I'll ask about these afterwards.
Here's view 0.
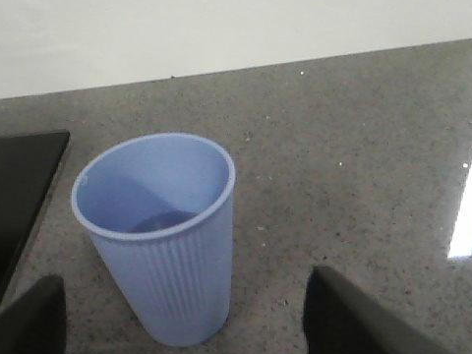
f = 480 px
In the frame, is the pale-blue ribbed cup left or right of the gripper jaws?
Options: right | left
left
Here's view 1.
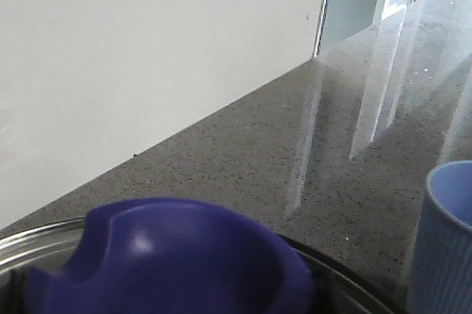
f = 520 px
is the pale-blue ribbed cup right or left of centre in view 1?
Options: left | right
right
